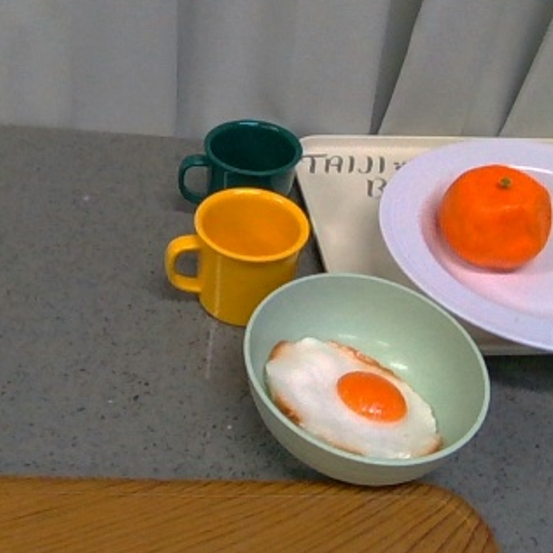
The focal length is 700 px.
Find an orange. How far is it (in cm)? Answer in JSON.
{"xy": [496, 210], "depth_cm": 49.0}
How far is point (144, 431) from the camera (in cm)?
40.1
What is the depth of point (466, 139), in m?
0.671
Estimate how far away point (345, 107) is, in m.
0.658
